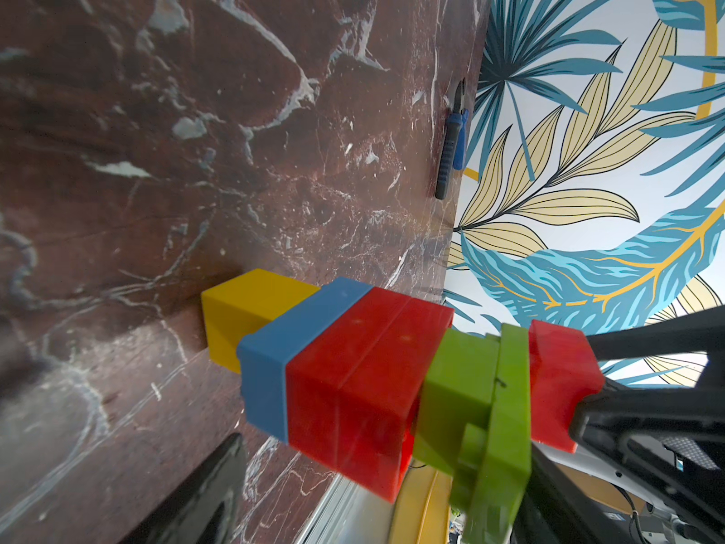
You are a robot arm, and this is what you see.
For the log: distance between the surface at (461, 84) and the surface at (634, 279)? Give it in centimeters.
51.3 cm
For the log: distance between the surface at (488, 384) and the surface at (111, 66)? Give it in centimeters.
14.1 cm
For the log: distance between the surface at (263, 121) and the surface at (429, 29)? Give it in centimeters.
25.7 cm
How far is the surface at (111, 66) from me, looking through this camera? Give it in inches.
3.6 in
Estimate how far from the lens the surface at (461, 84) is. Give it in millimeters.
411 mm
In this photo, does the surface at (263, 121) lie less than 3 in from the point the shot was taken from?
no
